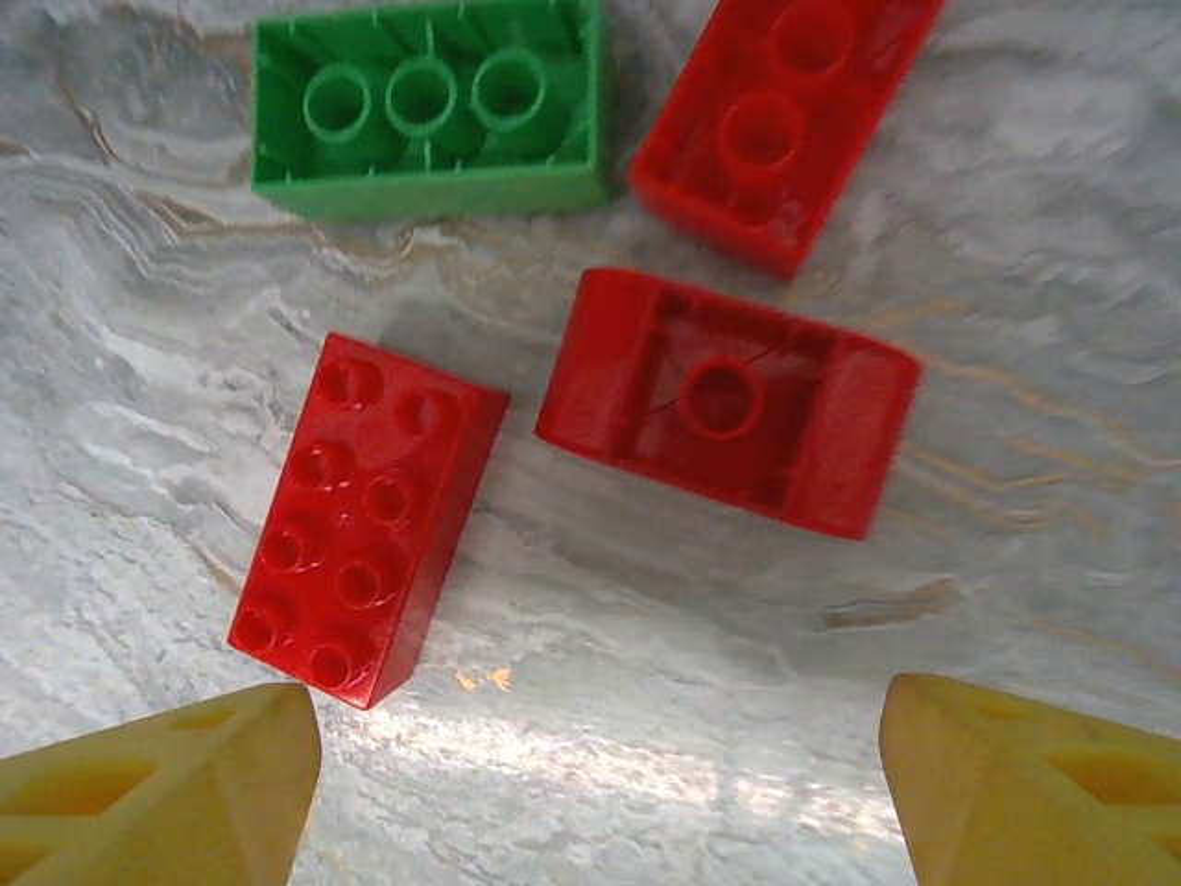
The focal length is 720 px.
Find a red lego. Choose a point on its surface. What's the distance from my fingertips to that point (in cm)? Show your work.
Where the fingertips would meet: at (601, 716), depth ≈ 9.3 cm
Red lego: at (757, 143), depth ≈ 11.6 cm
Forward = object depth − fingertip depth = 11.6 − 9.3 = 2.3 cm
Right of the fingertips ≈ 2.6 cm
Down from the fingertips ≈ -8.4 cm
Total distance = √(forward² + right² + down²) = √(2.3² + 2.6² + (-8.4)²) = 9.1 cm
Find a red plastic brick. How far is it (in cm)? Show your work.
Location: (395, 434)
Edge pixels: (275, 495), (451, 557)
Apparent span = √((451 − 275)² + (557 − 495)²) = 187 px
Physical span ≈ 3.5 cm
Depth = focal length × physical span / apparent span = 720 × 3.5 / 187 = 13.5 cm
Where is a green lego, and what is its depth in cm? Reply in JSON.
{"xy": [440, 109], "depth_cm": 13.2}
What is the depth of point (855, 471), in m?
0.115
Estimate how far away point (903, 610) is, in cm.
13.2
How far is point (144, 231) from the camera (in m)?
0.160
